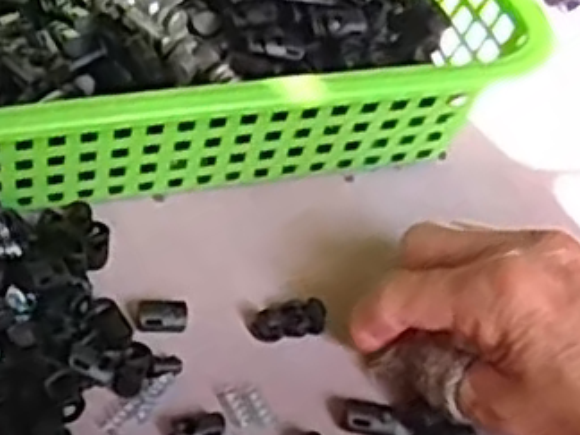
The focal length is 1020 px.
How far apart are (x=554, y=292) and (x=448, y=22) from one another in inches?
7.78

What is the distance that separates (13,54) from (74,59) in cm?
4.2

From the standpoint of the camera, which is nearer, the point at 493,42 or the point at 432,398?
the point at 432,398

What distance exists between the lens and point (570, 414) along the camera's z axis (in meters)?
0.332

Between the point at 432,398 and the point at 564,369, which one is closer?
the point at 564,369

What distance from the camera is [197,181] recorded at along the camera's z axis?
441 millimetres

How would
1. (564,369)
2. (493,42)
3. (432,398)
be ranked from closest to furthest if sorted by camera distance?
(564,369) → (432,398) → (493,42)

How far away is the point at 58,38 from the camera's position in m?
0.469

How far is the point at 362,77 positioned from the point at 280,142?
0.147 ft

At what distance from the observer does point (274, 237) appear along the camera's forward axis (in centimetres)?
45.7

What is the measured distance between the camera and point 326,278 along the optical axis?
0.436 metres

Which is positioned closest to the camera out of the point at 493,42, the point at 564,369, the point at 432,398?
the point at 564,369

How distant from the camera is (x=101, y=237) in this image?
41.3cm

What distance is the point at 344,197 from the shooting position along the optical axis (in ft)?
1.567

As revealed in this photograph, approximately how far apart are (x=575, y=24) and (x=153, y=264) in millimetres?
314

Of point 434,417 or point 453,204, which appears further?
point 453,204

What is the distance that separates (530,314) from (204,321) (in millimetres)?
132

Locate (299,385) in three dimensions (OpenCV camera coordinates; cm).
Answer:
(0.3, 6.4, 39.7)

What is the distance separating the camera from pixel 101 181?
42.1 cm

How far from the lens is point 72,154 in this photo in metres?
0.400

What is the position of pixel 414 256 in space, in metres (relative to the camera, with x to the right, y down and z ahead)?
(0.044, 0.014, 0.381)

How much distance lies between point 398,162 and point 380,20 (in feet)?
0.244

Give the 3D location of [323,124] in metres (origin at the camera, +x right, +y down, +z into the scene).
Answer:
(0.013, -0.039, 0.431)
